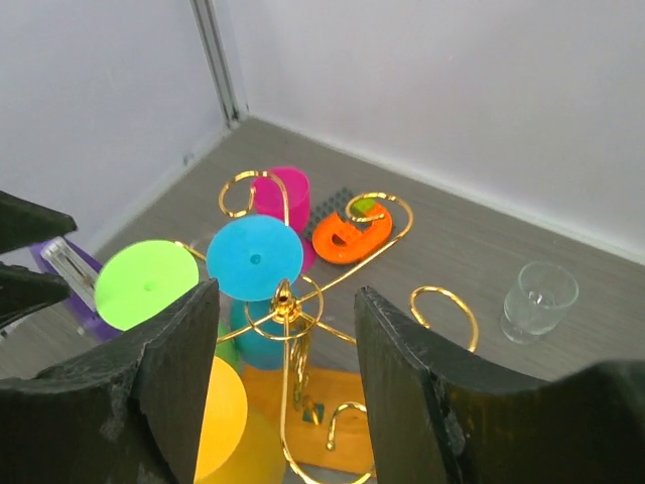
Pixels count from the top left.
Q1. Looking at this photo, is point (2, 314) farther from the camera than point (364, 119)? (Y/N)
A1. N.

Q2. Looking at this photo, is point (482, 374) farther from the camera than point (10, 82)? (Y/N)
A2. N.

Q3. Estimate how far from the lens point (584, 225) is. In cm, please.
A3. 72.8

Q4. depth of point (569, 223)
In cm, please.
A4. 73.7

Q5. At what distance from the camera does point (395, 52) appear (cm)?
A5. 69.6

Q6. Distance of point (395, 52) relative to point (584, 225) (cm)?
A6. 41.0

